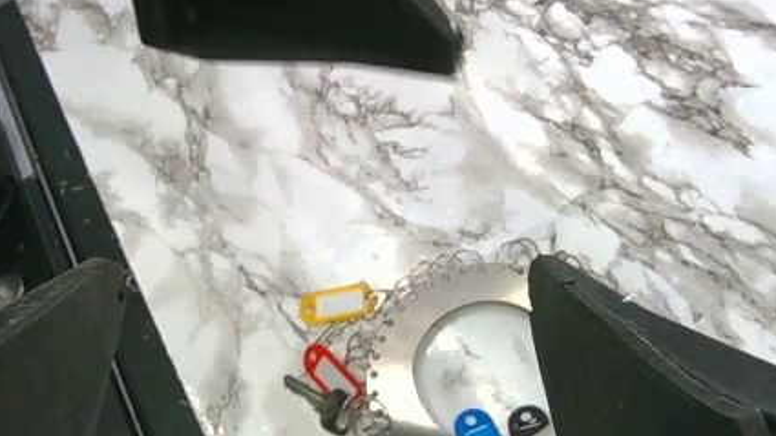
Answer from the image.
Ignoring sideways offset, the black key tag at x=530, y=420 is ahead of the fingertips along the gripper's axis by seven centimetres.
With the gripper as reference, the black key tag at x=530, y=420 sits to the right.
